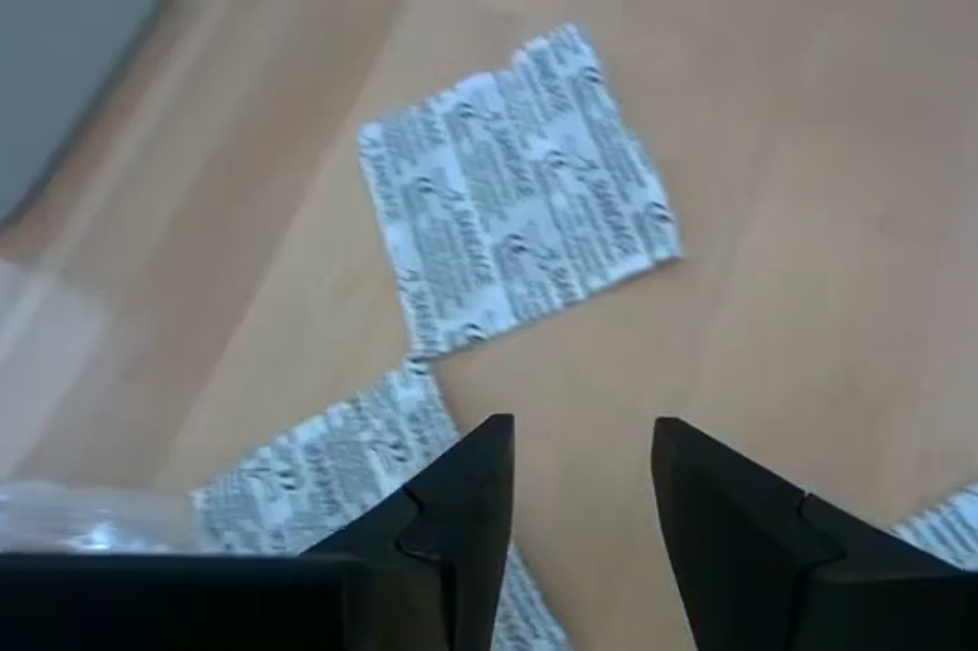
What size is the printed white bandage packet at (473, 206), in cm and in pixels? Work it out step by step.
Actual span ≈ 8.4 cm
Endpoints: (387, 245), (634, 136)
Apparent span = √((634 − 387)² + (245 − 136)²) = 270 px
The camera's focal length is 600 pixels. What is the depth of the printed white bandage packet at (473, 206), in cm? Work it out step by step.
Depth = focal length × actual span ÷ apparent span = 600 × 8.4 ÷ 270 = 18.7 cm
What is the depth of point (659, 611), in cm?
14.1
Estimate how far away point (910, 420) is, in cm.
14.3
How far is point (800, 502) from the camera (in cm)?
7.1
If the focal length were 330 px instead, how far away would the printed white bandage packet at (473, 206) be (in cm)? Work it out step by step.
Depth = focal length × actual span ÷ apparent span = 330 × 8.4 ÷ 270 = 10.3 cm
